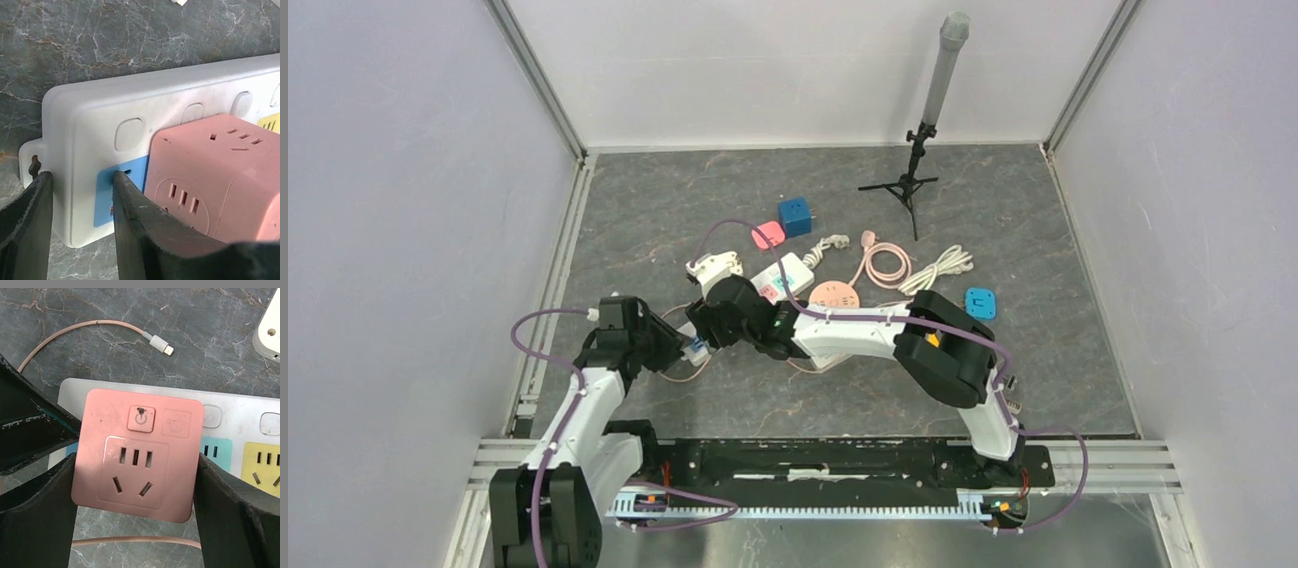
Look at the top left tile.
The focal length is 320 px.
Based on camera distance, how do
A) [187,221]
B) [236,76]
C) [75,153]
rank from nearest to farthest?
1. [75,153]
2. [187,221]
3. [236,76]

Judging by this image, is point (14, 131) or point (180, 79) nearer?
point (14, 131)

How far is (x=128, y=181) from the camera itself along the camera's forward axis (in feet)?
0.42

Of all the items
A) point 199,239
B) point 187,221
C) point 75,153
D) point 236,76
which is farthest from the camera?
point 236,76

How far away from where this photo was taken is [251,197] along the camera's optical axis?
12.3cm

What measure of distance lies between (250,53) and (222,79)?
0.08 m

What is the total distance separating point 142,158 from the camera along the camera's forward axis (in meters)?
0.15

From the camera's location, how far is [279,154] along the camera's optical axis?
0.476 ft

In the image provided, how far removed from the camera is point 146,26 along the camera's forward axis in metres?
0.16

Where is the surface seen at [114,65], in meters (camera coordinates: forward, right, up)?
(0.159, -0.013, 0.038)

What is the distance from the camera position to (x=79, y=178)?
0.13 metres

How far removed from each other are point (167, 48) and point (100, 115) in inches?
2.86

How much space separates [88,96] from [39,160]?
0.04m

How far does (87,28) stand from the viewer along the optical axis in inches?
5.49

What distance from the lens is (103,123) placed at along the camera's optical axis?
130 millimetres

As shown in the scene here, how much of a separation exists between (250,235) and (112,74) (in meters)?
0.10

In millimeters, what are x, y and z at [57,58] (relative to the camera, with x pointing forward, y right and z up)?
(136, -37, 36)

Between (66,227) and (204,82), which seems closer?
(66,227)

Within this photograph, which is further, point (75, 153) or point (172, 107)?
point (172, 107)

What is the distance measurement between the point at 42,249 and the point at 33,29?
0.09 meters

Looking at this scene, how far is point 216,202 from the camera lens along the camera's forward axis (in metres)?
0.14

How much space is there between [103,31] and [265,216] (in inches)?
4.02

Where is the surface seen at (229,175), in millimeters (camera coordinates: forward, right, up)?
(129, 34, -14)
